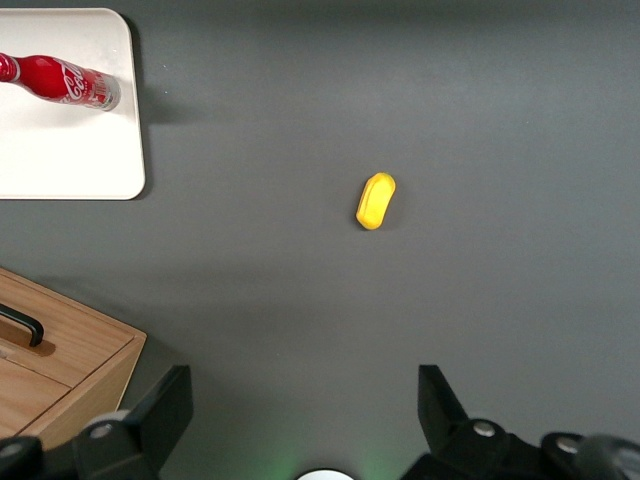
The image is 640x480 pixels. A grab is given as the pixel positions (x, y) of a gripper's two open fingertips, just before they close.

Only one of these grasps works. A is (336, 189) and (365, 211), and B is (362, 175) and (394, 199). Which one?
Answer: B

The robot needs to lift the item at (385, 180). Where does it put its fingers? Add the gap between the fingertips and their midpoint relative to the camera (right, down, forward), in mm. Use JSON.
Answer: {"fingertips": [[356, 192], [390, 206]], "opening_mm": 55, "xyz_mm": [72, -60, 571]}

